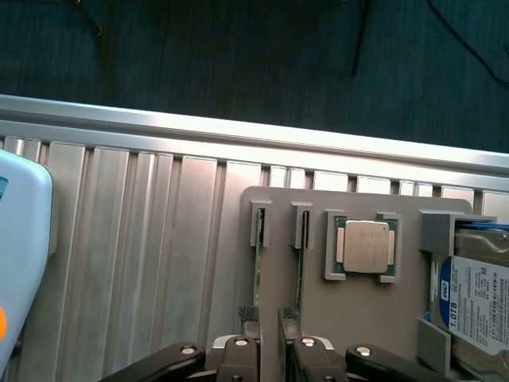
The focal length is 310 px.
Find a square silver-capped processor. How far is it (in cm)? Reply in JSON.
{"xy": [367, 238], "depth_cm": 26.2}
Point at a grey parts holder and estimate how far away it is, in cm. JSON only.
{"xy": [347, 308], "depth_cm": 27.2}
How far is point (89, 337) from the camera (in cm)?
27.1
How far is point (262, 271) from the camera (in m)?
0.272
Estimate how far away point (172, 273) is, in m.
0.277
